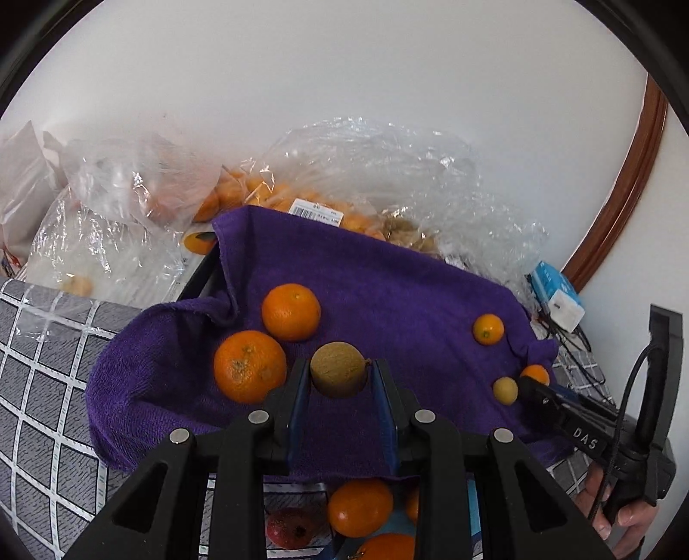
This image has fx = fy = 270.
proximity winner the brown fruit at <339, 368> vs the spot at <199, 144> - the brown fruit at <339, 368>
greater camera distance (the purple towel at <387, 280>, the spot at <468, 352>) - the purple towel at <387, 280>
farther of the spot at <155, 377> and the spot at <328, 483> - the spot at <328, 483>
